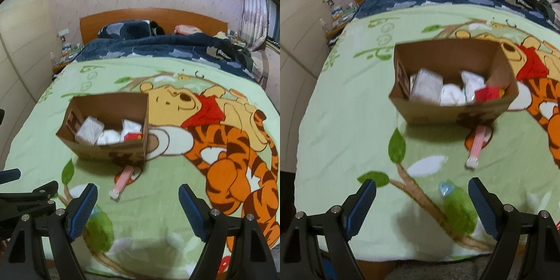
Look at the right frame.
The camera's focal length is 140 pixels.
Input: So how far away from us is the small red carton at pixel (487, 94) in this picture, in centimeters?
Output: The camera is 24.8 cm from the small red carton at pixel (487, 94).
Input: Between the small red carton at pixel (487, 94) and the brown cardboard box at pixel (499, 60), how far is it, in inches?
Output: It comes to 3.8 in.
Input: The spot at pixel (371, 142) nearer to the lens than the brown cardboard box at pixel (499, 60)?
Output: No.
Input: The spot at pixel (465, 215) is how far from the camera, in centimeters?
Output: 28.0 cm or so.
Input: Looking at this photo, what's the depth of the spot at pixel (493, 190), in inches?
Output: The spot at pixel (493, 190) sits about 11.2 in away.
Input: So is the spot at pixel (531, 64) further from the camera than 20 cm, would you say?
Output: Yes.
